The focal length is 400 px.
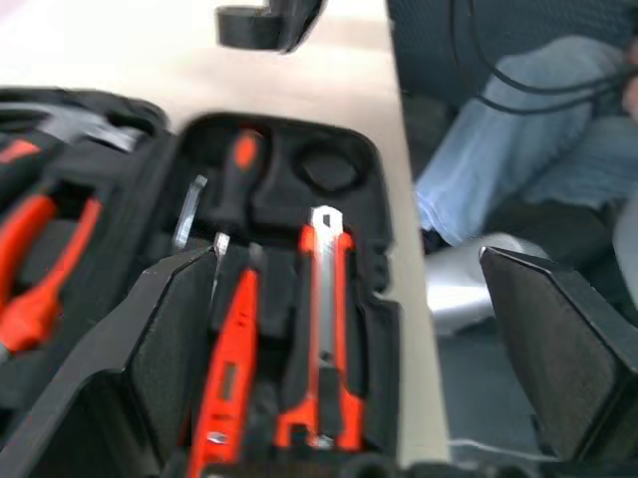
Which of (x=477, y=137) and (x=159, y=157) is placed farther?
(x=477, y=137)

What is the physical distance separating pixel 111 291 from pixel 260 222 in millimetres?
89

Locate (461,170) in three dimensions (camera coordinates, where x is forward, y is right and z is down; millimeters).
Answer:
(776, 280, -137)

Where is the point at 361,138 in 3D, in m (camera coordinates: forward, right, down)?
(0.277, 0.030, -0.071)

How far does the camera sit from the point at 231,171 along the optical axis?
0.25 metres

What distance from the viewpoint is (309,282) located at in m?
0.21

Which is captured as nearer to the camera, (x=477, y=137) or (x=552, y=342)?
(x=552, y=342)

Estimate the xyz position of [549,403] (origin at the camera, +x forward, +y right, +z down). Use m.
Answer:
(0.075, 0.044, 0.031)

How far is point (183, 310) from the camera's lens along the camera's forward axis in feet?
0.26

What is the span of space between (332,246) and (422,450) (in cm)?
11.2

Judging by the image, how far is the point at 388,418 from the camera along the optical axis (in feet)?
0.55

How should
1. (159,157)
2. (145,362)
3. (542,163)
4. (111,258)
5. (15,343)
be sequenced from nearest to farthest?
(145,362), (15,343), (111,258), (159,157), (542,163)

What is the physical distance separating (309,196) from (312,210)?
0.01 meters

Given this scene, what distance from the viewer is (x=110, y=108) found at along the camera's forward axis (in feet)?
0.90

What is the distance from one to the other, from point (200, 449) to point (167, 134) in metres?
0.20

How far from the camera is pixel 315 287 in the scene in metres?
0.21

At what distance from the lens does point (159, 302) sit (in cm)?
7.0

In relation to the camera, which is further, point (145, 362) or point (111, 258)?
point (111, 258)

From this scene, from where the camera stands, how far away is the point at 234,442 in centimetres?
15.8

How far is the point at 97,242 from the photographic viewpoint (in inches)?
8.02

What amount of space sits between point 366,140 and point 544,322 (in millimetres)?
217

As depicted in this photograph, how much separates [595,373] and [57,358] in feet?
0.62

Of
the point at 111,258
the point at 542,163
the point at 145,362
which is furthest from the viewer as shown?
the point at 542,163
